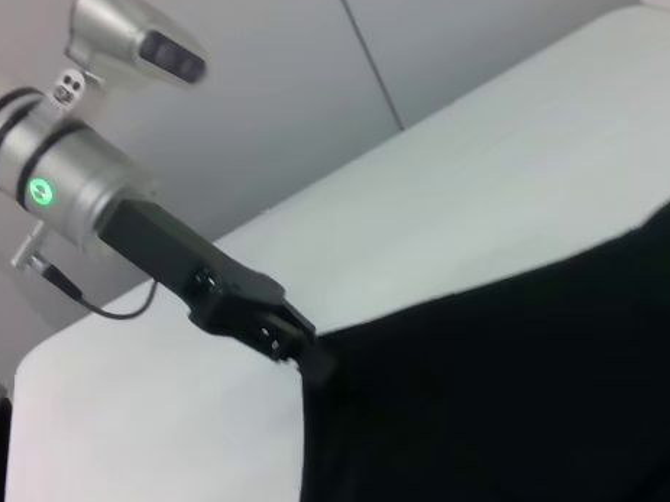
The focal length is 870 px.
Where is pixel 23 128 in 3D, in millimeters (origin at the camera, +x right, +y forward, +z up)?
(-144, 419, 57)

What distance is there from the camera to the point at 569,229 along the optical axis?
51.6cm

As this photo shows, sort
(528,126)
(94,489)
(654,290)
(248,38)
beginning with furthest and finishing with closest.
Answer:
1. (248,38)
2. (528,126)
3. (94,489)
4. (654,290)

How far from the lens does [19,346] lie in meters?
0.88

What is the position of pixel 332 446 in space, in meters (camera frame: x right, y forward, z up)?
(-0.002, 0.449, -0.101)

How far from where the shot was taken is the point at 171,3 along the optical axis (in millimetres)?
753

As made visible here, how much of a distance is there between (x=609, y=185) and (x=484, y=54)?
1.060 ft

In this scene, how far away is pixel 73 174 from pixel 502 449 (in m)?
0.23

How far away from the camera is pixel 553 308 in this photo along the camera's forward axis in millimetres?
455

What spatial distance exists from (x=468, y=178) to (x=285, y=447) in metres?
0.25

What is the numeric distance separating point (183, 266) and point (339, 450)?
123mm

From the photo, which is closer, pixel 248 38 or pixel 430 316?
pixel 430 316

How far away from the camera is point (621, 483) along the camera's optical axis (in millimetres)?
351

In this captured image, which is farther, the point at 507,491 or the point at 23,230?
the point at 23,230

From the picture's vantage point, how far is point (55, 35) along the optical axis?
74.8cm

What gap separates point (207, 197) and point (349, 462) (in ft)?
1.47

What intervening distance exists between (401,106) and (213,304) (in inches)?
18.17

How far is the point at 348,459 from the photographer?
436mm

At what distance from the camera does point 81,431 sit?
0.58 m

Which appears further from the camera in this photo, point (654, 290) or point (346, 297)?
point (346, 297)

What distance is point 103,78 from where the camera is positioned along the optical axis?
17.51 inches

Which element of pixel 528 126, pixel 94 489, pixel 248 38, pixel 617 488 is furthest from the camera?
pixel 248 38

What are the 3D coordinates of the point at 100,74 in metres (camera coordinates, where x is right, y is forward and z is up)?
(-0.115, 0.442, 0.086)
